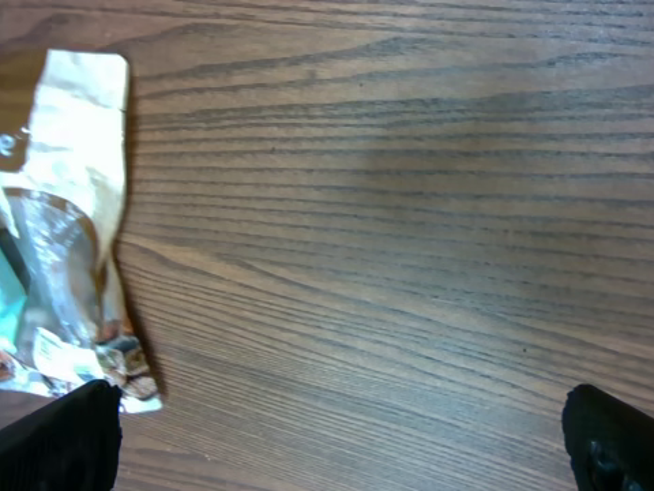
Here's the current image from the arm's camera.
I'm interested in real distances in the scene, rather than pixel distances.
how far is it the spot at (375, 422) to the spot at (443, 281)
Reply in plain English.
Answer:
Going straight from the spot at (375, 422) to the spot at (443, 281) covers 4.0in.
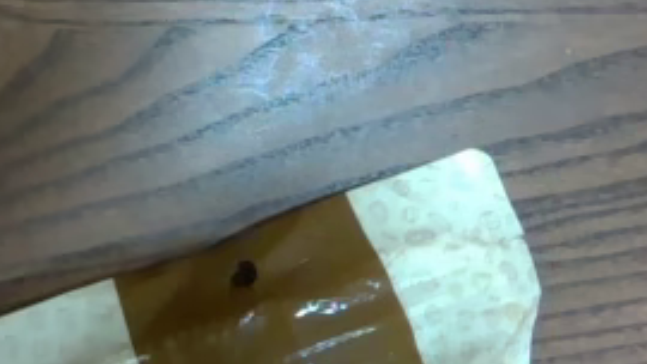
how far is it the spot at (159, 240) to the spot at (245, 283)
Reply in plain English.
Answer:
Going straight from the spot at (159, 240) to the spot at (245, 283) covers 1.1in.
